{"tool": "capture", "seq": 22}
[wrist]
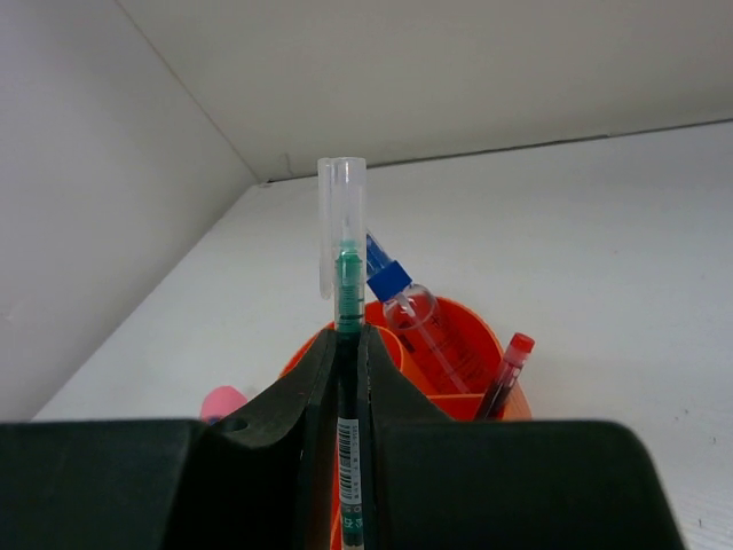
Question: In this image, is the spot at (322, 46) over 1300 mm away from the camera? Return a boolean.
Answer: false

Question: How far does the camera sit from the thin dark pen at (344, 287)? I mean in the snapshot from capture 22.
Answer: about 133 mm

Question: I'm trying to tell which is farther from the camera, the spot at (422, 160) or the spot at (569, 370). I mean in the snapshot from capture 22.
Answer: the spot at (422, 160)

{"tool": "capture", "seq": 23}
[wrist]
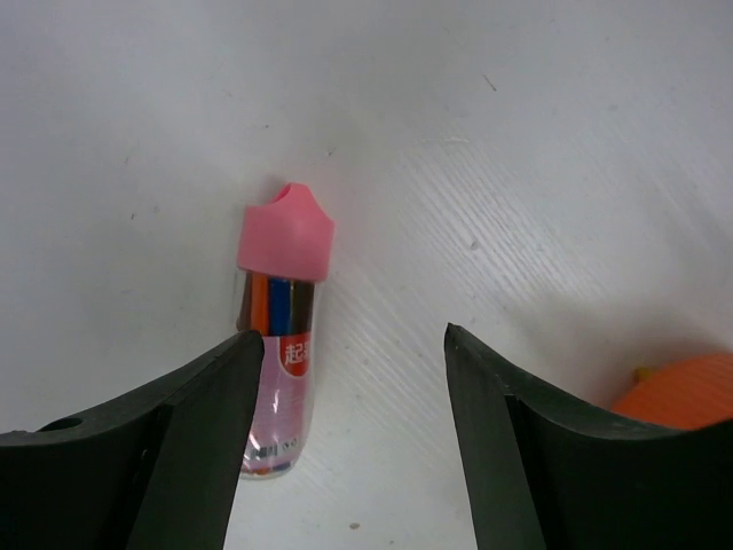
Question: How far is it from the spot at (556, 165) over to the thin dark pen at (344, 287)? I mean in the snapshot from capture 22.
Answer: about 398 mm

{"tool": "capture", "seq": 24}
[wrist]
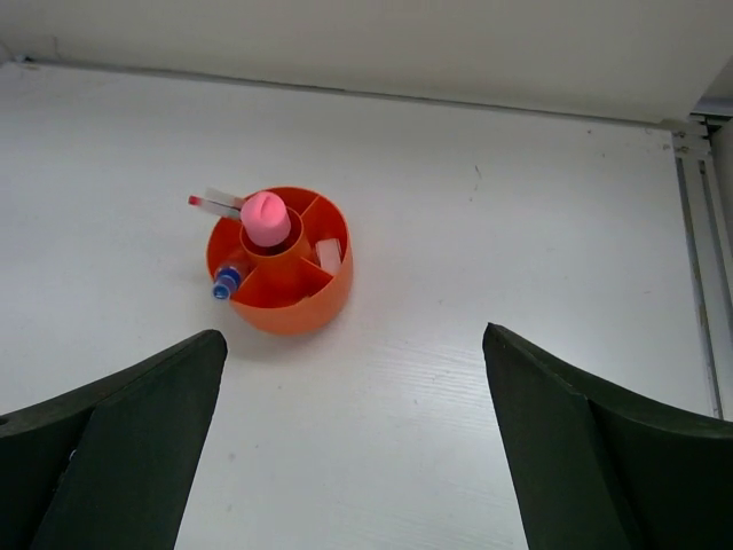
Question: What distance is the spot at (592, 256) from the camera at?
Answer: about 543 mm

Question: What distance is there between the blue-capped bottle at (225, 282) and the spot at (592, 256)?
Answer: about 423 mm

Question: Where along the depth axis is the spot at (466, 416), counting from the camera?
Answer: about 459 mm

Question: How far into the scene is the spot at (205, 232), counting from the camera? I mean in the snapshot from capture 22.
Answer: about 825 mm

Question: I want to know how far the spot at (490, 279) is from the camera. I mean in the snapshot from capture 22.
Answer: about 387 mm

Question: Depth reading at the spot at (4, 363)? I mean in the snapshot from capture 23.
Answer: about 225 mm

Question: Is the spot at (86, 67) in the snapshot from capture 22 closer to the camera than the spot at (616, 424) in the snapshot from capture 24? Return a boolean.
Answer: false

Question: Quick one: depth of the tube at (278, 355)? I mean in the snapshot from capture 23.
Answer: about 195 mm

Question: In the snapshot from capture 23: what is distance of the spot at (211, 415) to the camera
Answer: about 102 mm

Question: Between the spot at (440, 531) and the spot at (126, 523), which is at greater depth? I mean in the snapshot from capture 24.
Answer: the spot at (440, 531)

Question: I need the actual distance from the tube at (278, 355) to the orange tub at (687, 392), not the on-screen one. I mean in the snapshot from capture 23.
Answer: about 192 mm

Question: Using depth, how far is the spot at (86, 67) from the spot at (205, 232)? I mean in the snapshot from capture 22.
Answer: about 306 mm

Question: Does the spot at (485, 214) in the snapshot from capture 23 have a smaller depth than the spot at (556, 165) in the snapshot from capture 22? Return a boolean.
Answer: true

